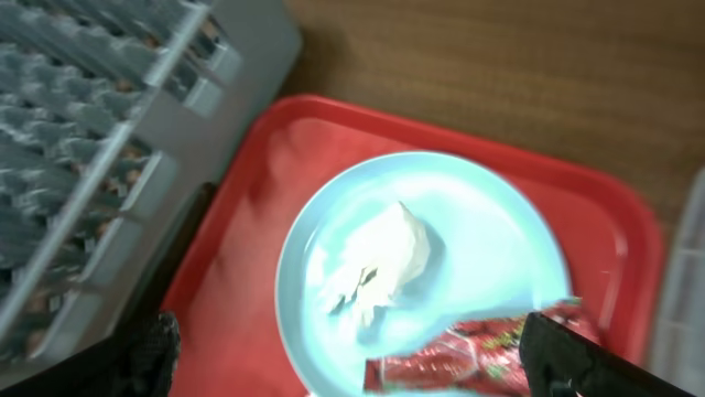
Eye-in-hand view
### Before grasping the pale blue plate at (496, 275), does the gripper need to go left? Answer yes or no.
no

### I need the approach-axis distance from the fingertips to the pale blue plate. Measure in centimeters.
about 11.9 centimetres

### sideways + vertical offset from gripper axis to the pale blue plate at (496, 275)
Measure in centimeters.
9.5 centimetres right, 7.1 centimetres down

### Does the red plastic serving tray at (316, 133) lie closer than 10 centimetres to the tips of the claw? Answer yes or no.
no

